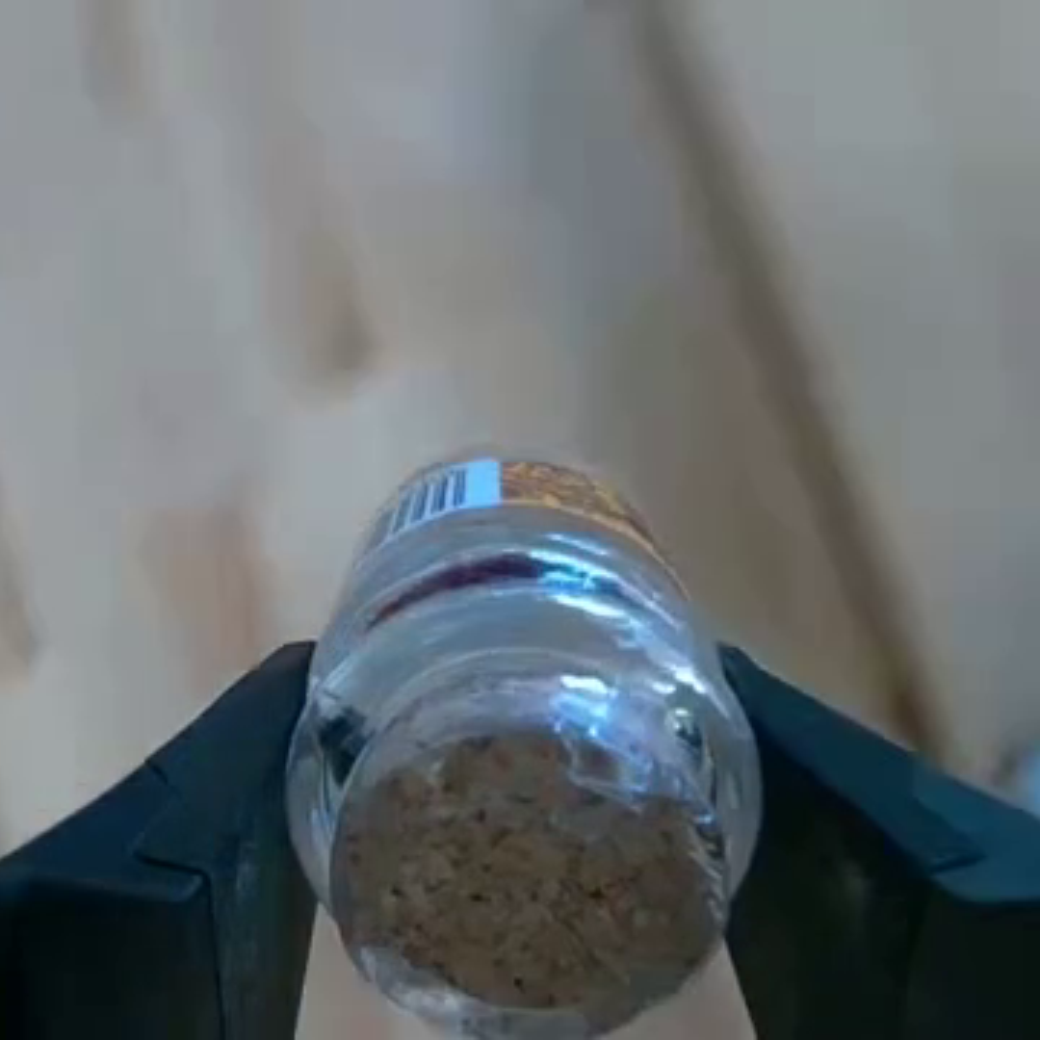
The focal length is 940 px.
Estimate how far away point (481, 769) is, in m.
0.07
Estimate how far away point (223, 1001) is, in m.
0.06
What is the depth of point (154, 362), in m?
0.29
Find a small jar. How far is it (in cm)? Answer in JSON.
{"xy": [524, 755], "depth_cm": 6.7}
